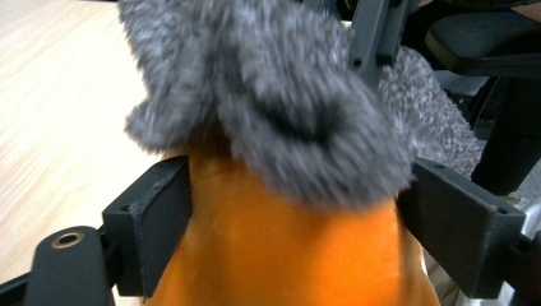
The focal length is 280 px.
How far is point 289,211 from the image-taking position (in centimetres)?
7.9

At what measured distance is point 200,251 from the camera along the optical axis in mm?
84

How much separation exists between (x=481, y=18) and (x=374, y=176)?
32.8 centimetres

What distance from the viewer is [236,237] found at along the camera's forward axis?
8.1 centimetres

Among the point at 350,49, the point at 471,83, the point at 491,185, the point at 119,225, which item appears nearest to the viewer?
the point at 119,225

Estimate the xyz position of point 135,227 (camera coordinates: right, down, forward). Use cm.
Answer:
(-3.0, 1.7, 6.1)

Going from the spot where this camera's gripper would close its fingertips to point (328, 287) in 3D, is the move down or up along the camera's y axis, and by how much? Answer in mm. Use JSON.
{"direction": "down", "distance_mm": 29}

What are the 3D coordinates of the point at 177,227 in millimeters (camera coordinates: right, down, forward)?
(-27, 22, 82)

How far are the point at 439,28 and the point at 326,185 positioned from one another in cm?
30.1

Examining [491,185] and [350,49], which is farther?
[491,185]

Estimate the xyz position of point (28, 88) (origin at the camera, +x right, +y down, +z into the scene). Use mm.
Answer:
(-256, -68, 291)

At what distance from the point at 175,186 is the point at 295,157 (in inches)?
1.44

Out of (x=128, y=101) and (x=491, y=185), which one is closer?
(x=128, y=101)

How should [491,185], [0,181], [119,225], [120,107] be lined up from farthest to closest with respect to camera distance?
[491,185], [120,107], [0,181], [119,225]

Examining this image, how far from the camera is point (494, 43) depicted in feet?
0.84

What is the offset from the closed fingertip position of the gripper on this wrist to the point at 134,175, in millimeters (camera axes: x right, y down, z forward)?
(-118, 10, 107)

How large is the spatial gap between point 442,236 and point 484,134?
4.606 ft

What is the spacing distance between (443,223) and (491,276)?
15 mm

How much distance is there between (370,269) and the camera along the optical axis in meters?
0.08

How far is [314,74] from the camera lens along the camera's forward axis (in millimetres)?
75

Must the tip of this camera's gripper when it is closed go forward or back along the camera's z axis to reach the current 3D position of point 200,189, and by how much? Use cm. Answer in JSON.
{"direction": "back", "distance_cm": 2.4}

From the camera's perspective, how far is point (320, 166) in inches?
2.64

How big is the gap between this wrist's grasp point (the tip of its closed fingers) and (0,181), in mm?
241

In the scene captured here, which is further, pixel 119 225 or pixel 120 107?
pixel 120 107

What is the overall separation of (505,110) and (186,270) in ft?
1.39

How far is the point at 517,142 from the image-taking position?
35.4 cm

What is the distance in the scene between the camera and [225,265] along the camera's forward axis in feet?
0.27
